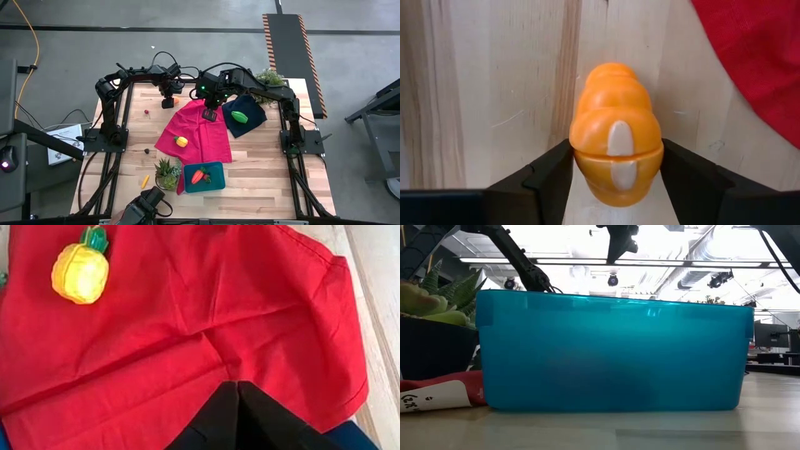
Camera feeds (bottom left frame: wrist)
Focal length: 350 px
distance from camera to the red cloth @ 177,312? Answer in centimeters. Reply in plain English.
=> It's 34.2 centimetres away.
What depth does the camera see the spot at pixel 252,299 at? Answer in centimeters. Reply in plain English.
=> Around 35.3 centimetres.
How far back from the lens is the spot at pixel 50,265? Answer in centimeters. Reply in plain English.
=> 35.8 centimetres from the camera.
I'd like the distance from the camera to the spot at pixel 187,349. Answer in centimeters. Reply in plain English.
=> The camera is 35.0 centimetres from the spot at pixel 187,349.
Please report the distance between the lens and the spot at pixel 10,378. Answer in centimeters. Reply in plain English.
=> Roughly 35.3 centimetres from the viewpoint.
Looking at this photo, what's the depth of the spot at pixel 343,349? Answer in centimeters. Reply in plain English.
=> 33.3 centimetres or so.
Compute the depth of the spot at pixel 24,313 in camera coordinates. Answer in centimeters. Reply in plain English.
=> Close to 35.2 centimetres.
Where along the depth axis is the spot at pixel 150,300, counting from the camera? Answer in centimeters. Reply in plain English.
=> It's about 34.9 centimetres away.
